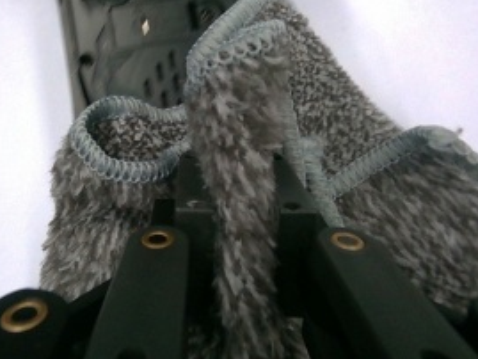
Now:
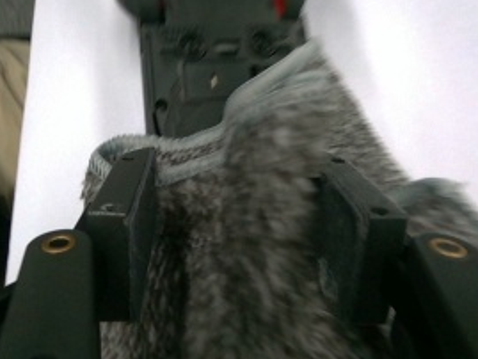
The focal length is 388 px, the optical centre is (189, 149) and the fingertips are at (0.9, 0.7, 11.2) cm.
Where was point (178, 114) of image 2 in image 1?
[106, 68]
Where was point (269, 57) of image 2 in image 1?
out of view
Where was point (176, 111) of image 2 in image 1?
[104, 65]
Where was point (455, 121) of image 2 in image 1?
[450, 45]
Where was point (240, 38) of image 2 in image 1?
out of view
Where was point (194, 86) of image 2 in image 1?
[123, 33]
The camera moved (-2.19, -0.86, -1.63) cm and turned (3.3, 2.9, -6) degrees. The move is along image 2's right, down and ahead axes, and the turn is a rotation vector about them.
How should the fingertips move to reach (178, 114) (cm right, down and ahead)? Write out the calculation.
In image 1: (106, 68)
Lens distortion: small
Corrected for the turn = (106, 68) rotated by (-3.3, -2.9, 6) degrees = (94, 81)
Parallax in x = 94 − 178 = -84 px
Pixels from centre = 94 − 189 = -95 px
Depth = (focal length × move right − pixels from centre × move ahead) ÷ parallax = (388 × (-2.19) − (-95) × (-1.63)) ÷ (-84) = (-849.72 − 154.85) ÷ (-84) = -1004.57 ÷ (-84) = 12.0 cm
Right of the camera = (x − centre x) × depth ÷ focal length = (178 − 189) × 12.0 ÷ 388 = -0.3 cm
Down from the camera = (y − centre y) × depth ÷ focal length = (114 − 149) × 12.0 ÷ 388 = -1.1 cm
Offset = (right, down, depth) − fingertips = (-0.3, -1.1, 12.0) − (0.9, 0.7, 11.2) = (-1.2, -1.8, 0.8) cm
Between the fingers? maybe
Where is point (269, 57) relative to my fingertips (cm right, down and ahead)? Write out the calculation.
In image 1: out of view, so can't triangulate
Estimated depth ≈ 12.8 cm
Right of the camera = (x − centre x) × depth ÷ focal length = (269 − 189) × 12.8 ÷ 388 = 2.6 cm
Down from the camera = (y − centre y) × depth ÷ focal length = (57 − 149) × 12.8 ÷ 388 = -3.0 cm
Offset = (right, down, depth) − fingertips = (2.6, -3.0, 12.8) − (0.9, 0.7, 11.2) = (1.7, -3.7, 1.6) cm
Between the fingers? no
